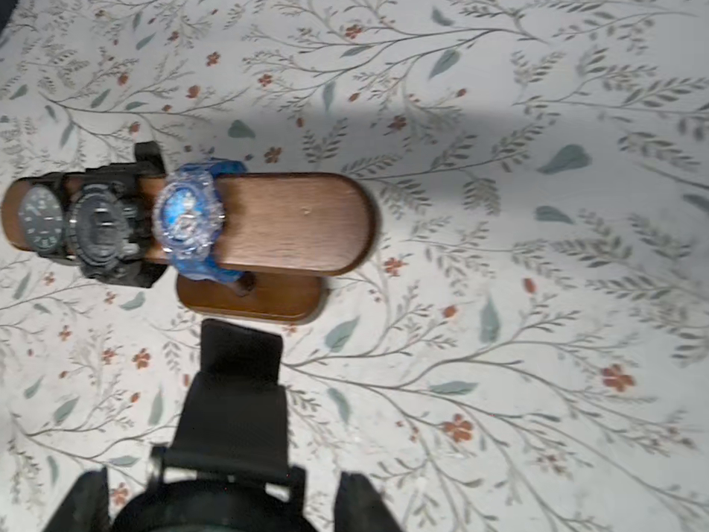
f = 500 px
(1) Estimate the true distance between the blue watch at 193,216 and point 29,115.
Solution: approx. 463 mm
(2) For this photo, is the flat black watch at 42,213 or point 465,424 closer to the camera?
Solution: the flat black watch at 42,213
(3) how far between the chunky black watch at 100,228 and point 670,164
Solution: approx. 355 mm
